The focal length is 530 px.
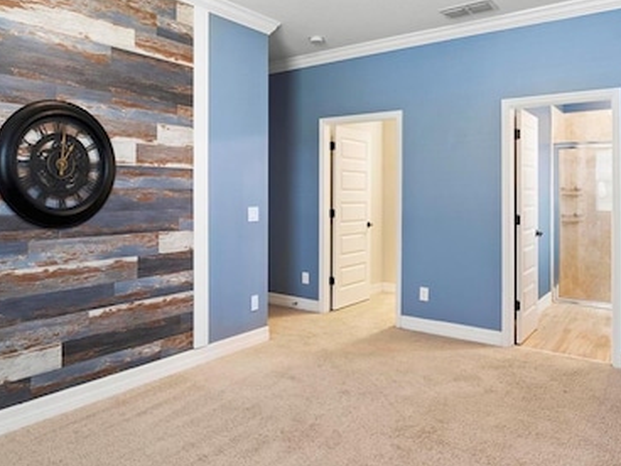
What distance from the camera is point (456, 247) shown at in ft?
16.3

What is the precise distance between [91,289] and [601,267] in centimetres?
583

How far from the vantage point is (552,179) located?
6.67 meters

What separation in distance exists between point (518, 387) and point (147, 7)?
11.8 feet

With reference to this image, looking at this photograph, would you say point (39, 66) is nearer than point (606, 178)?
Yes

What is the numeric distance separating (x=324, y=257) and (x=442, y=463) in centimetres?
327

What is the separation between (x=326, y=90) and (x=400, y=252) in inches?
74.4

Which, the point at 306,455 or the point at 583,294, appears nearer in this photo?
the point at 306,455

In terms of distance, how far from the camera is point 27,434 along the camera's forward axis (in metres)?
2.78

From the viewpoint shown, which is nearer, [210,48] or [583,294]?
[210,48]

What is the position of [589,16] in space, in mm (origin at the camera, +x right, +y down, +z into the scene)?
(2141, -1687, 4215)

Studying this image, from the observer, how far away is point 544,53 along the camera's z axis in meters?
4.43

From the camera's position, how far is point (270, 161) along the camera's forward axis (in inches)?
240

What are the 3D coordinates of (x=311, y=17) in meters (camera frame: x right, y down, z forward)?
(0.00, -1.86, 4.46)

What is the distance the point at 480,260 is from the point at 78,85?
3587 millimetres

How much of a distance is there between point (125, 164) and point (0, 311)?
1164mm

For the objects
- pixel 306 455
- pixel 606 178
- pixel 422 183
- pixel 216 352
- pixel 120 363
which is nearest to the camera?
pixel 306 455

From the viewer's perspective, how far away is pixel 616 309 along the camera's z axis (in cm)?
422

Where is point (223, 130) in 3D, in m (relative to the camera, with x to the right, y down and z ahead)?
(-0.70, -0.82, 4.13)

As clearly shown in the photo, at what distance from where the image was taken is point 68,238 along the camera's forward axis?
10.0 feet

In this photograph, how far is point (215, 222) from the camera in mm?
4091

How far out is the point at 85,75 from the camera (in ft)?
10.1

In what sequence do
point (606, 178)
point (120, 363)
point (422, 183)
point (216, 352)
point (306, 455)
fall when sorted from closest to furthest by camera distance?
point (306, 455) → point (120, 363) → point (216, 352) → point (422, 183) → point (606, 178)
